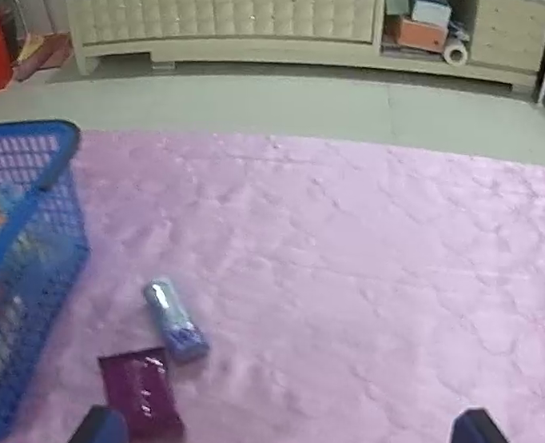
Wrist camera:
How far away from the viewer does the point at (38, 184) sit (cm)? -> 32.6 cm.
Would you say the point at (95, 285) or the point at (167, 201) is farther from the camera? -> The point at (167, 201).
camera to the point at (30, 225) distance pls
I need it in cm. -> 32.2 cm.
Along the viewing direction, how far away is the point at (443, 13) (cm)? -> 148.2 cm.
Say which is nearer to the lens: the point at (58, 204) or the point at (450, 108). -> The point at (58, 204).
